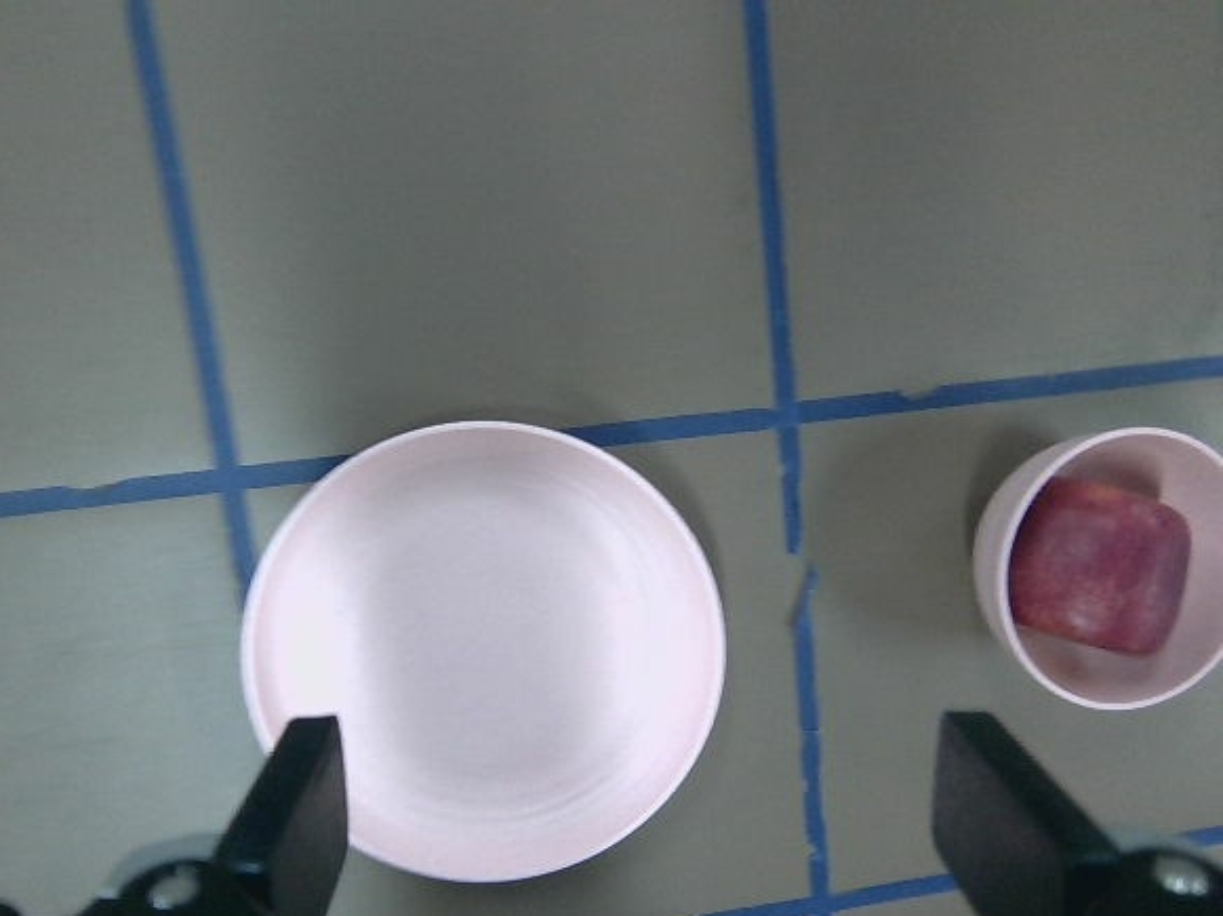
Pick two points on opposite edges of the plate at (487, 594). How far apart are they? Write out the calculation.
True size ≈ 19.9 cm
Edge pixels: (328, 474), (645, 820)
Size in the image = sqrt((645 - 328)^2 + (820 - 474)^2) = 469 px
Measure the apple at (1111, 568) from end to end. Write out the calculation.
True size ≈ 7.1 cm
Edge pixels: (1016, 542), (1182, 588)
Size in the image = sqrt((1182 - 1016)^2 + (588 - 542)^2) = 172 px
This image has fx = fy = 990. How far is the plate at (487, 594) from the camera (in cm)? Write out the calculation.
Depth = focal length * true size / size in the image = 990 * 19.9 / 469 = 42.0 cm
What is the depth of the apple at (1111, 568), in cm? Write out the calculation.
Depth = focal length * true size / size in the image = 990 * 7.1 / 172 = 40.9 cm
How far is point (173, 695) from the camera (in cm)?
41.9
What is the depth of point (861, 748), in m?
0.466
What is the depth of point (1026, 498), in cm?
41.1
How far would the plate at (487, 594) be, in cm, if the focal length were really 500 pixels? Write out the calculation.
Depth = focal length * true size / size in the image = 500 * 19.9 / 469 = 21.2 cm
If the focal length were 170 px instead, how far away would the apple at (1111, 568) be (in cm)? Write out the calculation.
Depth = focal length * true size / size in the image = 170 * 7.1 / 172 = 7.0 cm
